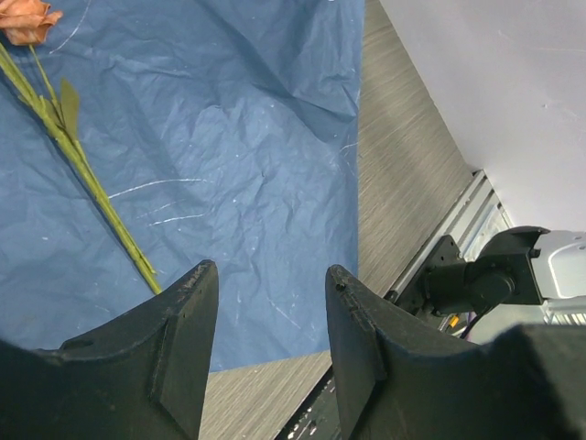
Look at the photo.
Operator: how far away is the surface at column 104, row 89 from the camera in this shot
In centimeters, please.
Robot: Roughly 32.6 centimeters
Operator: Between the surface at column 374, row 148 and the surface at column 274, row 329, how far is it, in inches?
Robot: Roughly 11.8 inches
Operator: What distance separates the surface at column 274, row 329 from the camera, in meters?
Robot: Roughly 0.374 meters
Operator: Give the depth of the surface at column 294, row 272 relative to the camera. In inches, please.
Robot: Roughly 15.7 inches
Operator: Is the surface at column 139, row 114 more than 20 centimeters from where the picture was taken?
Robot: Yep
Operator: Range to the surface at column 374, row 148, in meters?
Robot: Roughly 0.551 meters
